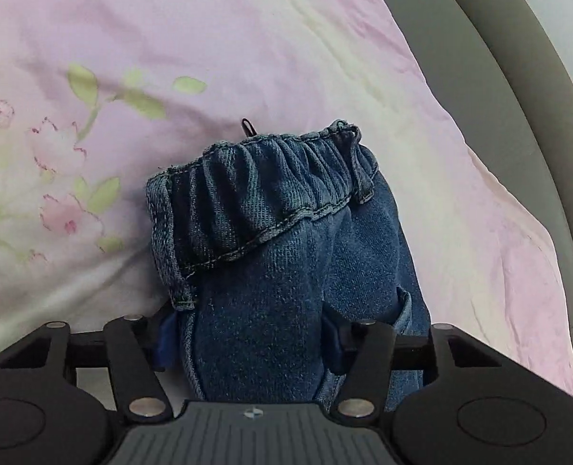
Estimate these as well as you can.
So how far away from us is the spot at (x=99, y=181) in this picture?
~4.4 inches
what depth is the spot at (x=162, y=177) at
~4.9 inches
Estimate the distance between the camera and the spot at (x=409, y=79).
~21.8 inches
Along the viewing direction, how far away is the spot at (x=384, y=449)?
~2.0 inches
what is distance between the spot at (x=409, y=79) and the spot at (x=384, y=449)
~24.5 inches
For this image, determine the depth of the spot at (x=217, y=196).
~4.9 inches
